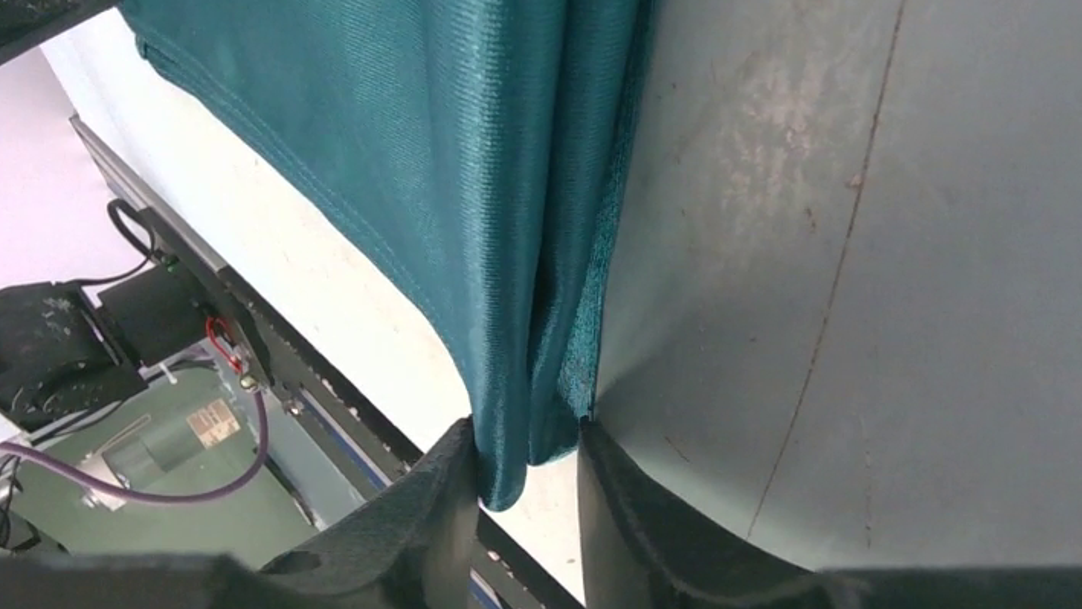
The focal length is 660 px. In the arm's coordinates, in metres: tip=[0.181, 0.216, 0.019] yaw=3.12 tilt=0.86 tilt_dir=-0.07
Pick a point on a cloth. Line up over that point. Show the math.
Cloth: pixel (476, 87)
Where the gripper would land: (562, 403)
Error right in the picture ~ -0.004 m
Error up in the picture ~ 0.080 m
Picture right, in the arm's axes = (cos(yaw), sin(yaw)) = (cos(3.12), sin(3.12)) = (-1.000, 0.022)
Picture up, in the arm's axes = (-sin(yaw), cos(yaw)) = (-0.022, -1.000)
Move = error right * picture right + error up * picture up = -0.004 * (-1.000, 0.022) + 0.080 * (-0.022, -1.000) = (0.002, -0.080) m
Goal = tip + move = (0.181, 0.216) + (0.002, -0.080) = (0.183, 0.136) m
Distance to move = sqrt(0.002**2 + (-0.080)**2) = 0.080 m
Lined up before the move (within 0.02 m)? 0.080 >= 0.02, so no
